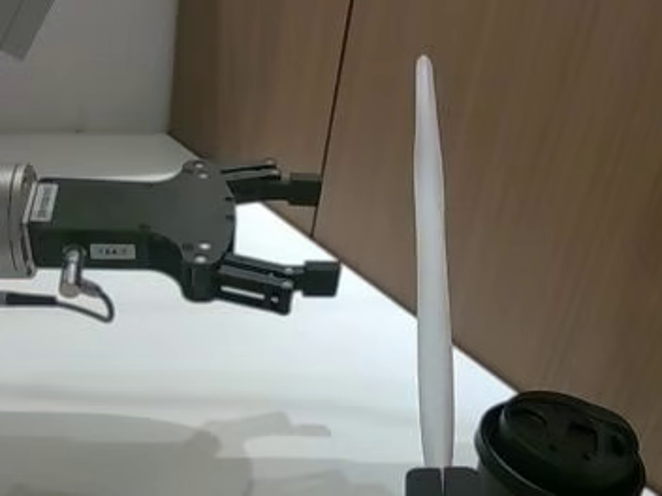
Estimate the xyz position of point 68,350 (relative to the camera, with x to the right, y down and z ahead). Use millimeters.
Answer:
(-193, 77, 560)

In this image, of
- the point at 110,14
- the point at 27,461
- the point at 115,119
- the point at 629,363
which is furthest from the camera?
the point at 115,119

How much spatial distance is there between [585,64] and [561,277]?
155 millimetres

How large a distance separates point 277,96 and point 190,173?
452 mm

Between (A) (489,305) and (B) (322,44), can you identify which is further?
(B) (322,44)

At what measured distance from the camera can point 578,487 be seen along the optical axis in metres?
0.335

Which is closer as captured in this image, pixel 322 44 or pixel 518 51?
pixel 518 51

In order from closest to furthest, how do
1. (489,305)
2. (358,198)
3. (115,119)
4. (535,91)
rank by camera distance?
(535,91)
(489,305)
(358,198)
(115,119)

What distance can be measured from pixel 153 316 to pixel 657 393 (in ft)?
1.299

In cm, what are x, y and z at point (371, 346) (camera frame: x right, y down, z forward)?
(3.5, 8.5, 62.8)

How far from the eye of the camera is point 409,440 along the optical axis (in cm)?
51.2

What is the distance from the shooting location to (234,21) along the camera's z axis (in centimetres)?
90.1

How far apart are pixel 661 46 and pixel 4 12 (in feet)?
1.232

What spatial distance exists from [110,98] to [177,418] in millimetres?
632

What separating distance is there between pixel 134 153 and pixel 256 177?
60.5cm

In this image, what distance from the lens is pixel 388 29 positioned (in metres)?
0.683

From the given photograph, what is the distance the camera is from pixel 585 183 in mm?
526

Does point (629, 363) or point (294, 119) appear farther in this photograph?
point (294, 119)

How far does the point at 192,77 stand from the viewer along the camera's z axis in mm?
1004

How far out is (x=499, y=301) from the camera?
609 millimetres

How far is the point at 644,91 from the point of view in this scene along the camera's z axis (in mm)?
481

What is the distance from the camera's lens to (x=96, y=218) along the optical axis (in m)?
0.374

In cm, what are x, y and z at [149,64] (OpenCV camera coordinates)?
(-23.8, -24.1, 102.9)
